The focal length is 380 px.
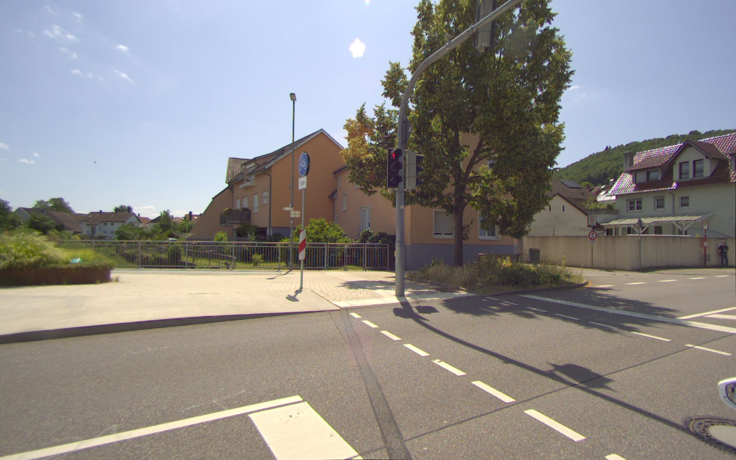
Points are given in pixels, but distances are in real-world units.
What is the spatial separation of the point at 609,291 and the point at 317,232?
44.1 ft

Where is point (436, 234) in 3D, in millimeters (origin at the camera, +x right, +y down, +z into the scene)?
(3534, 87, 20159)

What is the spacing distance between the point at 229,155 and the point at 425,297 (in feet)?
127

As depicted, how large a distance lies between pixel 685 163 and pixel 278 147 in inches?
1500

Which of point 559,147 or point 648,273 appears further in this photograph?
point 648,273

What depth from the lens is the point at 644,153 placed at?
42.9 m

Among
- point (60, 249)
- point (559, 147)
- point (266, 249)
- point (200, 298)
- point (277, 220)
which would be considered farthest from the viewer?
point (277, 220)

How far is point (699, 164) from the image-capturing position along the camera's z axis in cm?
3479

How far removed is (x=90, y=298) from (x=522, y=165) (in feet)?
39.6

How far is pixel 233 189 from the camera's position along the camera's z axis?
3729 centimetres

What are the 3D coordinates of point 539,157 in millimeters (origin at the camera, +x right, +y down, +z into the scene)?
(5144, -2212, 11492)

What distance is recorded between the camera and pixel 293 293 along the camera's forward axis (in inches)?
345

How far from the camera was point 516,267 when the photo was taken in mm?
12195

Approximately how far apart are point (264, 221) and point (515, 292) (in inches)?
954

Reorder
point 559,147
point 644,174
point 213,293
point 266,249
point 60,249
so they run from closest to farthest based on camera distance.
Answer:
point 213,293, point 60,249, point 559,147, point 266,249, point 644,174

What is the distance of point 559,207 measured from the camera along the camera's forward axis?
106 ft

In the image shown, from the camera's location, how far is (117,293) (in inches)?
298

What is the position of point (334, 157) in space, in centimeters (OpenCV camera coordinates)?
(-302, -599, 3131)

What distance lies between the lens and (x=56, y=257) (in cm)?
964

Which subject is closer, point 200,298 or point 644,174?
point 200,298

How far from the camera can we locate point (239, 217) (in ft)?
109

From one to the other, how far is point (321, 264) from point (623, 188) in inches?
1454

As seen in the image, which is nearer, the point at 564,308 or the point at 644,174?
the point at 564,308
